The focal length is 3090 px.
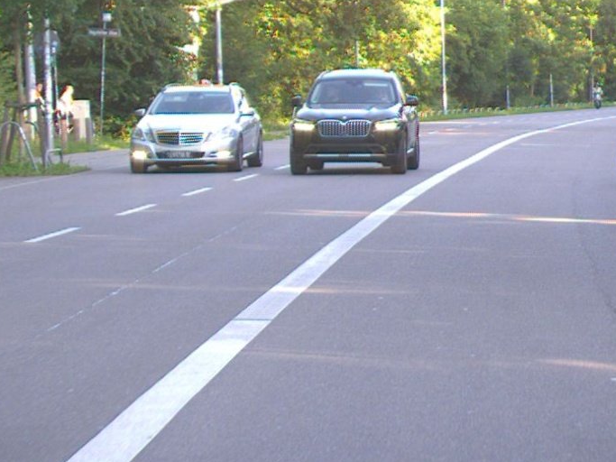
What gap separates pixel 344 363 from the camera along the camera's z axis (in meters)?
16.7

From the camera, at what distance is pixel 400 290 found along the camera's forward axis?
22428 mm

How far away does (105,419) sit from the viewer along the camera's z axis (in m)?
14.0

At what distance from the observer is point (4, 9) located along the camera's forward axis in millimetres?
53995
